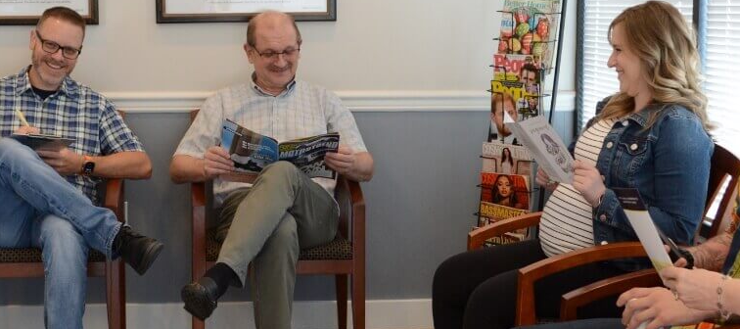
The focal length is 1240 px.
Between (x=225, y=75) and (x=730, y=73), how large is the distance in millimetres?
1957

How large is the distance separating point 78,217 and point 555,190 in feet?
5.01

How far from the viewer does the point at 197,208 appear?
399 cm

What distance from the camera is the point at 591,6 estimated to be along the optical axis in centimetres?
464

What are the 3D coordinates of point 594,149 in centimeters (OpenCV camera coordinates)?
(57, -4, 313)

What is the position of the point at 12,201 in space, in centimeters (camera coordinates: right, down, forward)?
(-112, 12, 392)

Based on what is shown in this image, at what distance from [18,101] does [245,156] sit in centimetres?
87

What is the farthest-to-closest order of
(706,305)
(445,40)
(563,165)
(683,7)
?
1. (445,40)
2. (683,7)
3. (563,165)
4. (706,305)

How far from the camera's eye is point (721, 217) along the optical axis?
118 inches

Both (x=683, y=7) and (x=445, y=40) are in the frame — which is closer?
(x=683, y=7)

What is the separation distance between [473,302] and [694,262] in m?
0.66

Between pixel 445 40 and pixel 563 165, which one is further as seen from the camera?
pixel 445 40

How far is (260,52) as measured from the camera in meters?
4.21

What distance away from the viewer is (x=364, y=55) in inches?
185

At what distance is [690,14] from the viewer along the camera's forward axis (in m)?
3.69

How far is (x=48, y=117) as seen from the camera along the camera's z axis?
4259 mm

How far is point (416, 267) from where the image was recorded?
4.83 metres

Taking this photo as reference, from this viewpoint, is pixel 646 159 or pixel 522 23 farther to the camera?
pixel 522 23

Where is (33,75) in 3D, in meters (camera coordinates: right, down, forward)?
(-1.14, -0.30, 4.25)

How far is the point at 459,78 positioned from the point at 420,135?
261 millimetres

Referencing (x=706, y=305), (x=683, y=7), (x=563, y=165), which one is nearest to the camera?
(x=706, y=305)

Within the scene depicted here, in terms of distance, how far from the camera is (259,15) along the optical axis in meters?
4.19

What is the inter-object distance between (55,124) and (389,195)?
129 cm
